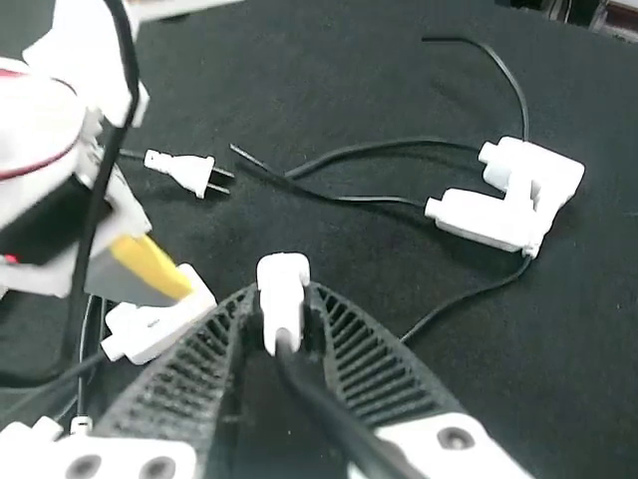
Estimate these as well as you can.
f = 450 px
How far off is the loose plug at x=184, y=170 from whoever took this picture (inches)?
Close to 10.6 inches.
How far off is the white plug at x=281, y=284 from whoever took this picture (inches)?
Close to 5.1 inches.
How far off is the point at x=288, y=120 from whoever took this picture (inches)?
Close to 12.1 inches.
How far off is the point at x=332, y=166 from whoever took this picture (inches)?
Close to 11.4 inches.
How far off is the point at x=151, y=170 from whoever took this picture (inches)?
Close to 11.3 inches.
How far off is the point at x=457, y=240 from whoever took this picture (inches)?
Close to 10.4 inches.
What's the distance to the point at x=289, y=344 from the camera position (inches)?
Around 4.6 inches.
